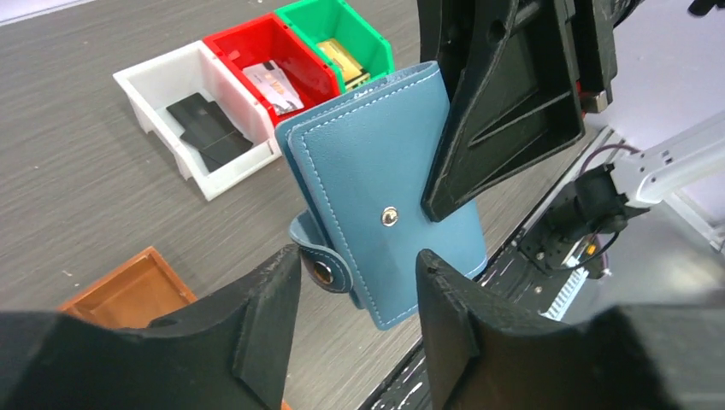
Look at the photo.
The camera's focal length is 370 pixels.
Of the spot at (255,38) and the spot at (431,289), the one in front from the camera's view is the spot at (431,289).
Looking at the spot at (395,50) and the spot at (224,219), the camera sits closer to the spot at (224,219).
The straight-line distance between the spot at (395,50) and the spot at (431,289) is 670 mm.
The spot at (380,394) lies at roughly 444 mm from the camera.
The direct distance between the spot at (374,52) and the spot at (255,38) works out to 189 mm.
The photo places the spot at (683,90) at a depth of 644 mm.
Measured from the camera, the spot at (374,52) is 607 mm away.
